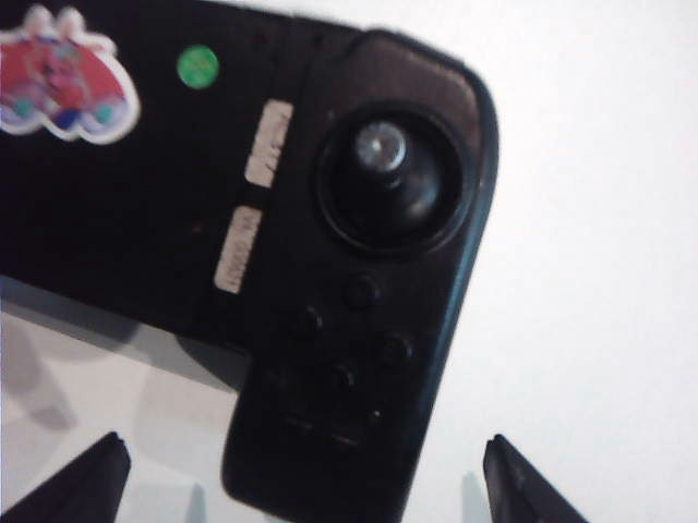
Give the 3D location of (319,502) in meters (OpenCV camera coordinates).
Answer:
(-0.007, 0.049, 0.100)

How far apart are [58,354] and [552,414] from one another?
151 millimetres

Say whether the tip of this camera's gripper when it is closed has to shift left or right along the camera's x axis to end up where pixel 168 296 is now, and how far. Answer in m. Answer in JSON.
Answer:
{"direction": "left", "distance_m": 0.033}

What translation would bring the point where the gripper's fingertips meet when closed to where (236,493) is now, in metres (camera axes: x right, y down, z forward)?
(-0.016, 0.012, 0.010)

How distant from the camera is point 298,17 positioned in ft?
0.363

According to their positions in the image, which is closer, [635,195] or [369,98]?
[369,98]

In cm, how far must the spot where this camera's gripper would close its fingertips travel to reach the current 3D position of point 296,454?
0.6

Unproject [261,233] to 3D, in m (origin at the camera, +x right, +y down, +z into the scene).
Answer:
(-0.020, -0.006, 0.105)

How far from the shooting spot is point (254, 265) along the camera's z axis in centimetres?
10.4

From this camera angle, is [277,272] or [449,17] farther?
[449,17]

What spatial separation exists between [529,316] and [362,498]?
65 millimetres

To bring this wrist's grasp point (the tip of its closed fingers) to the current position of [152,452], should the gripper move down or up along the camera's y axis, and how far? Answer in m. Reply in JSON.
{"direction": "down", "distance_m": 0.023}

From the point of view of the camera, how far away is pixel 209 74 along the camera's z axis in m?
0.113

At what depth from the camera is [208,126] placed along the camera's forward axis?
4.43 inches

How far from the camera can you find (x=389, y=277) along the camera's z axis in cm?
9.6

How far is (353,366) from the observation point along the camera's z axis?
97 mm

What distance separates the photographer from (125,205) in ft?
0.379

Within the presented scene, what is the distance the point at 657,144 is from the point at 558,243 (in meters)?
0.034

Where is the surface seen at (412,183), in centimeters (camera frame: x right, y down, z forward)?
(1.1, -1.4, 9.3)

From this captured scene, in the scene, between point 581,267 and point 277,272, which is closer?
point 277,272

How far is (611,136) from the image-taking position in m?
0.127

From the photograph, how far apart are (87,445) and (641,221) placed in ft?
0.578

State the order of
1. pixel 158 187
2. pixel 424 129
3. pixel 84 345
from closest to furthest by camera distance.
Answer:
pixel 424 129
pixel 158 187
pixel 84 345

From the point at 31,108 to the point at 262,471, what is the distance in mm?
102

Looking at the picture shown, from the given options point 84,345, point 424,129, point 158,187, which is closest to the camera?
point 424,129

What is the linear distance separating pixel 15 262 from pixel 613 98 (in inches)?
6.06

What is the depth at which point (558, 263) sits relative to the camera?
0.130 meters
